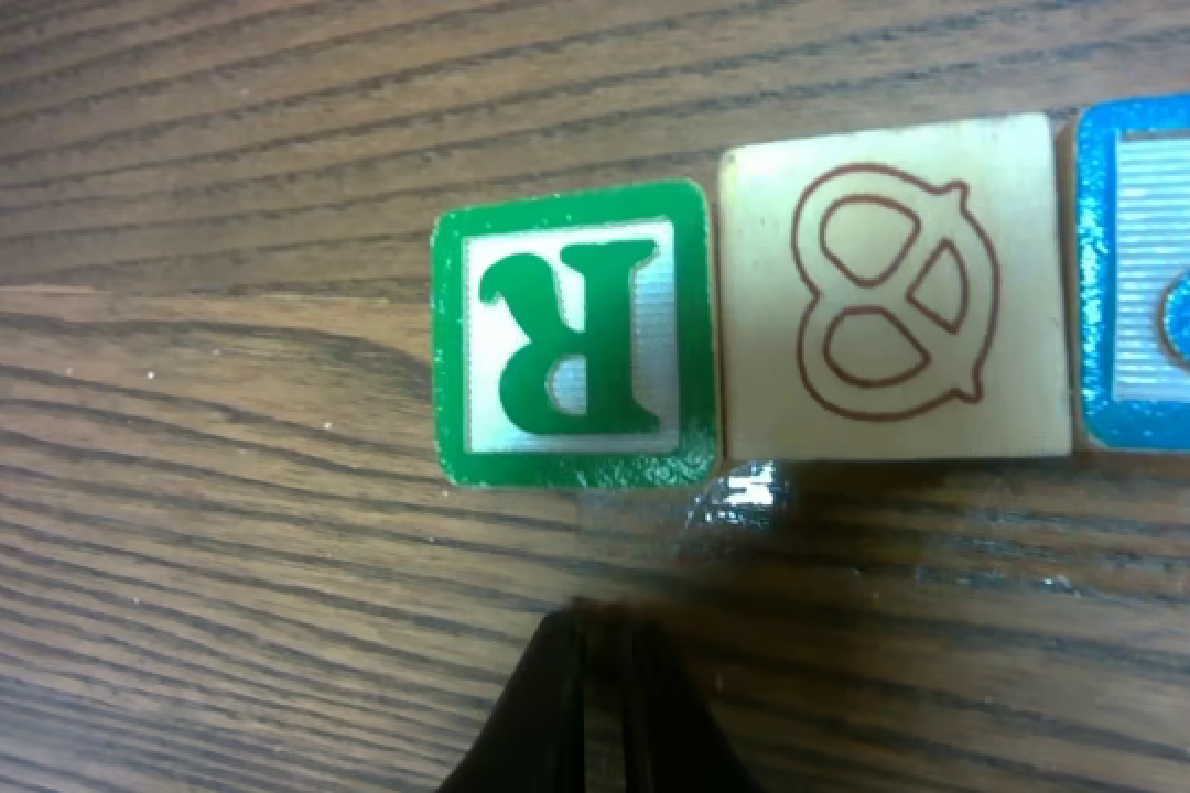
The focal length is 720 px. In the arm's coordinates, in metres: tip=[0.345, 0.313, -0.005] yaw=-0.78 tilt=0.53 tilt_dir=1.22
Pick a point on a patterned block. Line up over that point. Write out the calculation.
Patterned block: pixel (571, 274)
Going straight down, the gripper lands at: (634, 643)
Offset right in the picture: about 0.000 m
Offset up in the picture: about 0.046 m
Picture right, in the arm's axes = (cos(yaw), sin(yaw)) = (cos(-0.78), sin(-0.78)) = (0.711, -0.703)
Picture up, in the arm's axes = (-sin(yaw), cos(yaw)) = (0.703, 0.711)
Move = offset right * picture right + offset up * picture up = 0.000 * (0.711, -0.703) + 0.046 * (0.703, 0.711) = (0.032, 0.033) m
Target = tip + move = (0.345, 0.313) + (0.032, 0.033) = (0.377, 0.346) m
Length of the move = sqrt(0.032^2 + 0.033^2) = 0.046 m
Lined up before moving (within 0.02 m)? 0.046 >= 0.02, so no
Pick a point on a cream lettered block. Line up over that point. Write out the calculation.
Cream lettered block: pixel (893, 342)
Going straight down, the gripper lands at: (634, 643)
Offset right in the picture: about 0.031 m
Offset up in the picture: about 0.039 m
Picture right, in the arm's axes = (cos(yaw), sin(yaw)) = (cos(-0.78), sin(-0.78)) = (0.711, -0.703)
Picture up, in the arm's axes = (-sin(yaw), cos(yaw)) = (0.703, 0.711)
Move = offset right * picture right + offset up * picture up = 0.031 * (0.711, -0.703) + 0.039 * (0.703, 0.711) = (0.049, 0.006) m
Target = tip + move = (0.345, 0.313) + (0.049, 0.006) = (0.394, 0.319) m
Length of the move = sqrt(0.049^2 + 0.006^2) = 0.049 m
Lined up before moving (within 0.02 m)? 0.049 >= 0.02, so no
